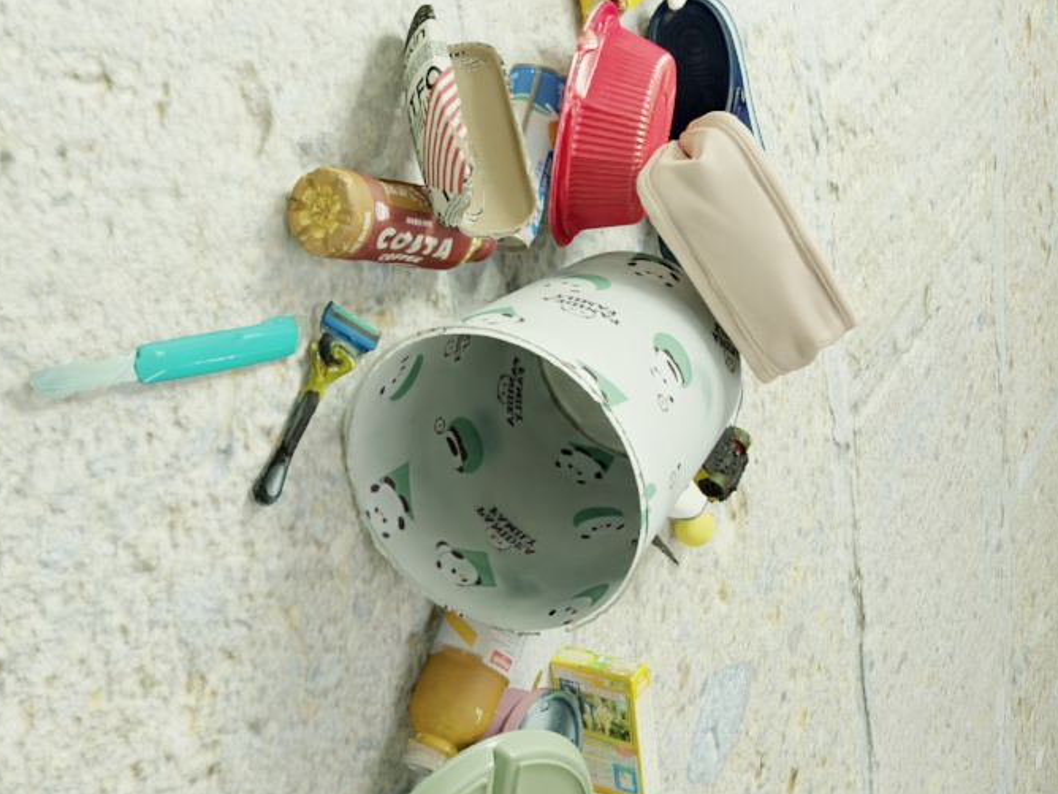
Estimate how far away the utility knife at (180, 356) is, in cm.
86.0
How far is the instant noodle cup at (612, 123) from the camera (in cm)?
114.9
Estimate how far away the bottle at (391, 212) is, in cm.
98.8
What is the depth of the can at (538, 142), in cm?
110.0
